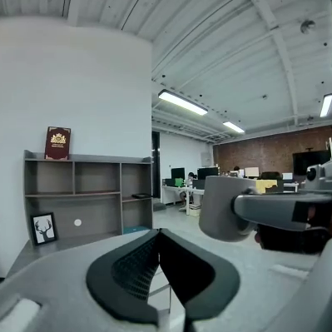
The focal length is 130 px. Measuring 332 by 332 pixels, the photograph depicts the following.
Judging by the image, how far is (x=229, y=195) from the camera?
5.67 inches

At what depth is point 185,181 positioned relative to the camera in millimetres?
3752

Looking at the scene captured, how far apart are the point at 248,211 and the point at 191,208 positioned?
331.6 centimetres

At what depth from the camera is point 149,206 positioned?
1002 mm

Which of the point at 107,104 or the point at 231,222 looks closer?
the point at 231,222

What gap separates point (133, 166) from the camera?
104.0 cm

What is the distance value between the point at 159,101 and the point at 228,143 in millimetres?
3765

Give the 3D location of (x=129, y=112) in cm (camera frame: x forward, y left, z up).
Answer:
(104.7, 32.4, 47.7)

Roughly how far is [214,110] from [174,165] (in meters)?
2.13

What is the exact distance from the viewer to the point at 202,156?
4.86 metres

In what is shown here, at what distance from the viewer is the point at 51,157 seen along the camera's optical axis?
2.061ft

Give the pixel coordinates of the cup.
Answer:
(229,205)

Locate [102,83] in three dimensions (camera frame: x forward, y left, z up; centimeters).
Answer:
(90.6, 54.2, 71.9)

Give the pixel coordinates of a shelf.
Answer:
(86, 198)

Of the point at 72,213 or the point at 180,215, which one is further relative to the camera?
the point at 180,215

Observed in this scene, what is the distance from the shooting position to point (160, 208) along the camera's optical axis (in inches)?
136.84

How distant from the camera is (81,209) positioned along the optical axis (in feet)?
2.51

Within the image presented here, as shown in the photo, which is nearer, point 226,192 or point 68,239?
point 226,192

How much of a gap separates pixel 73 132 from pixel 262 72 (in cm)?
295.7
